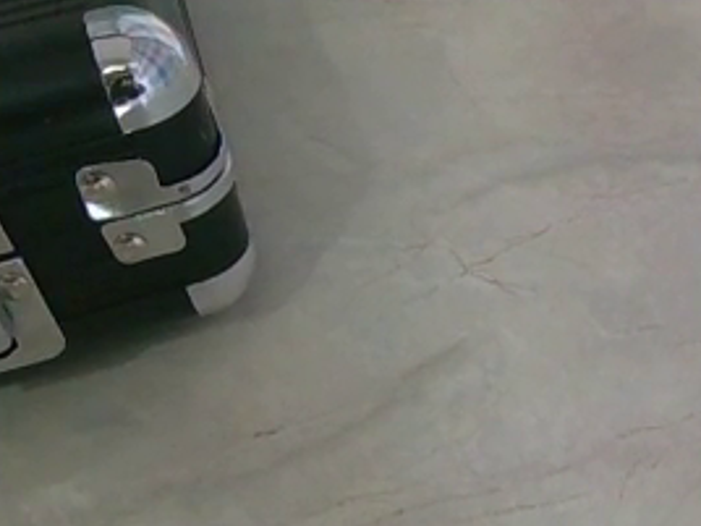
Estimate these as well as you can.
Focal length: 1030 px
point (422,184) depth from viewpoint: 260 mm
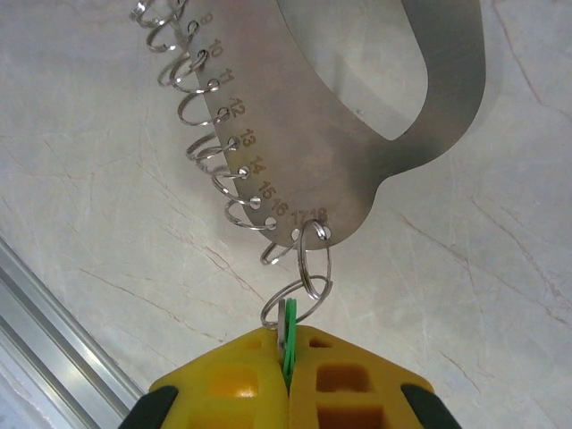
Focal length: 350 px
point (416,349) depth from viewpoint: 126 mm
